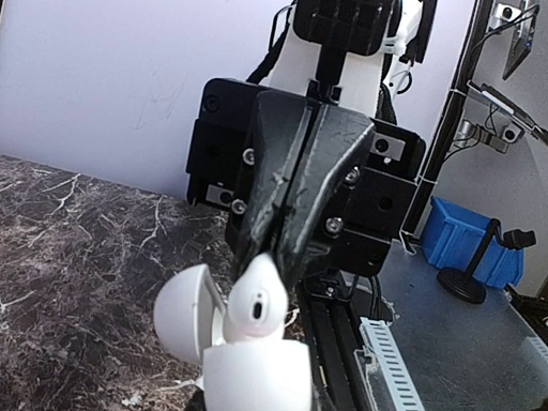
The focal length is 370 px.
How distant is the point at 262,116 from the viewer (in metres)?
0.122

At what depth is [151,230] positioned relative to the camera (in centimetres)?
53.3

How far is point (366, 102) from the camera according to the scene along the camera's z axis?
160mm

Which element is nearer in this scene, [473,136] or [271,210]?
[271,210]

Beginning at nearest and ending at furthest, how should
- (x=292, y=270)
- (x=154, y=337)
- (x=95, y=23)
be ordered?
(x=292, y=270), (x=154, y=337), (x=95, y=23)

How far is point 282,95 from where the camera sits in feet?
0.441

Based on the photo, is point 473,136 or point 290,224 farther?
point 473,136

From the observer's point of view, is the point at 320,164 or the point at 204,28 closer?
the point at 320,164

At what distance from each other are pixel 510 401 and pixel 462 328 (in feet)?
0.529

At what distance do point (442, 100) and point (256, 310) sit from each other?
0.766 m

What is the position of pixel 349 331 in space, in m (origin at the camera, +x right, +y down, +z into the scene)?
(0.097, 0.159, 0.443)

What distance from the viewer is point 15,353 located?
0.250 m

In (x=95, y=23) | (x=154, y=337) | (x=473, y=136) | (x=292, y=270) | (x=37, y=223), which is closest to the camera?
(x=292, y=270)

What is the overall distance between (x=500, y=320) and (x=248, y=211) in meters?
0.681

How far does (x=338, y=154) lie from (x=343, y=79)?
5.9cm

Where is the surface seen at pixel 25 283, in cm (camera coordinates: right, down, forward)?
(-27.3, 8.6, 33.4)

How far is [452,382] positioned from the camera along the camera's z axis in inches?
15.24

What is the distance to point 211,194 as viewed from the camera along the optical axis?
173 millimetres

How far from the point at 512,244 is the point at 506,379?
9.11 inches

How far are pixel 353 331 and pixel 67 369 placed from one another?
33.9 cm

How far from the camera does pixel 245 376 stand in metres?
0.067

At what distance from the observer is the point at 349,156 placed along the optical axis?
114 millimetres

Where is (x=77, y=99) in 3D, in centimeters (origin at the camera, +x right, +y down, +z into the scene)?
(-40.5, -22.4, 66.6)
